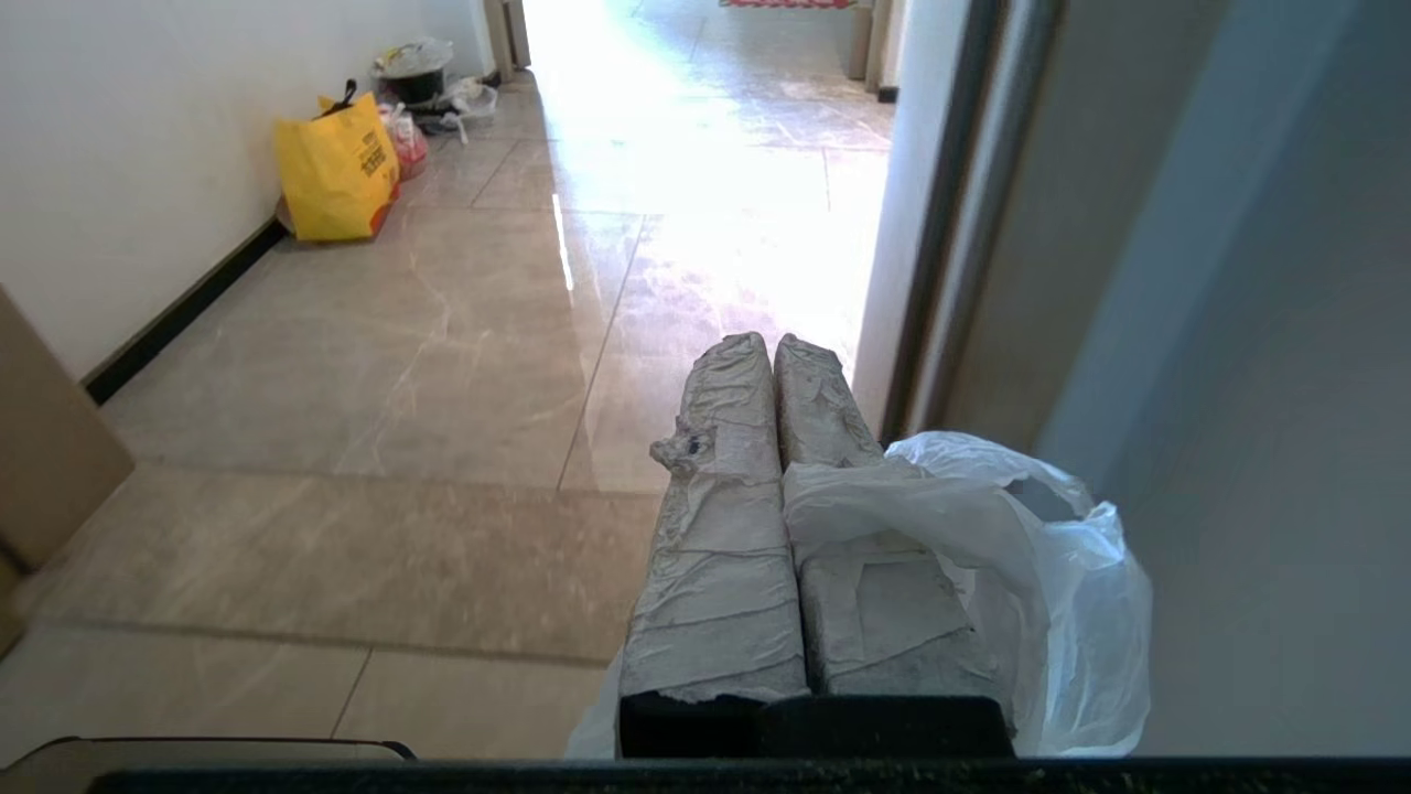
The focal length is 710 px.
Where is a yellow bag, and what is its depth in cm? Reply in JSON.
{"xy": [335, 156], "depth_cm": 142.6}
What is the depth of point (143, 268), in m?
1.227
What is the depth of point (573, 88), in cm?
229.7
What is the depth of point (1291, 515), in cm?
37.1
